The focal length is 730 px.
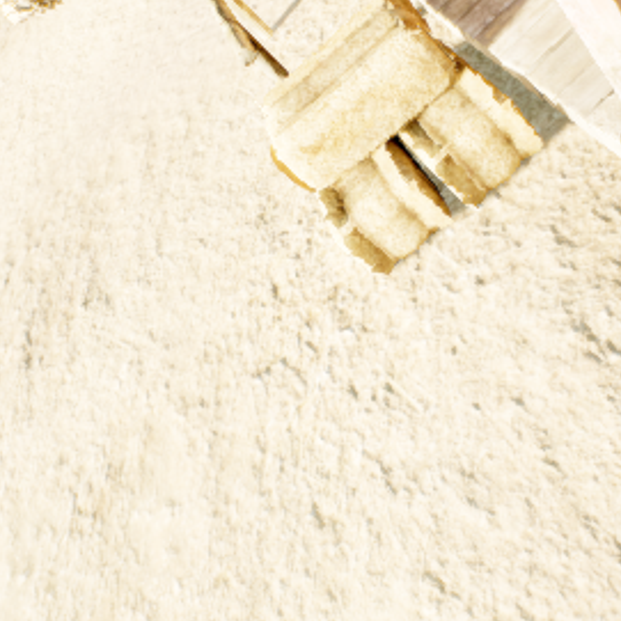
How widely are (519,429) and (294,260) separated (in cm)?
202

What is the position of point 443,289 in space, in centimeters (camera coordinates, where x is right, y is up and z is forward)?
(68, 12, 366)

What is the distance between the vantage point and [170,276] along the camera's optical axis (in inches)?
220

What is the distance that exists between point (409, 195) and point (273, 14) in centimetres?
382

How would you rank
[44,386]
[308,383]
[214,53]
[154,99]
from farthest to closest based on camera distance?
[154,99] → [214,53] → [44,386] → [308,383]

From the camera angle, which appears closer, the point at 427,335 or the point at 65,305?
the point at 427,335

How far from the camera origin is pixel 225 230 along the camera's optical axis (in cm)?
536

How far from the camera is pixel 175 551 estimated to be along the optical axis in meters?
4.16

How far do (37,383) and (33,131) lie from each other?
5022mm

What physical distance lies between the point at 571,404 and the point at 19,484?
419 cm

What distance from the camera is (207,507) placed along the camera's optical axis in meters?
4.14

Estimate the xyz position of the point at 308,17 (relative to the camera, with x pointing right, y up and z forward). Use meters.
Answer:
(-0.01, 2.56, 6.11)

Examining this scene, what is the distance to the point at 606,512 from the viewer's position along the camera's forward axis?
2.67 meters

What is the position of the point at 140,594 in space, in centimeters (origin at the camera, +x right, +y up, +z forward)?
(-88, -146, 419)

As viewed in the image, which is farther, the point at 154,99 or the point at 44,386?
the point at 154,99

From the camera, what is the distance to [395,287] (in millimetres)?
3902

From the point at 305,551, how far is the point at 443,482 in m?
0.77

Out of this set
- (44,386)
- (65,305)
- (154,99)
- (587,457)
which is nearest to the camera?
(587,457)

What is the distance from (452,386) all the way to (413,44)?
1638 mm

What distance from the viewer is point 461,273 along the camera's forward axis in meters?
3.62

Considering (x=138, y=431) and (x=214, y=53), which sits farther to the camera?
(x=214, y=53)

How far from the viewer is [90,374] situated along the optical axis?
18.7ft

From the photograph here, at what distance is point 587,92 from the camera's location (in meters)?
2.99
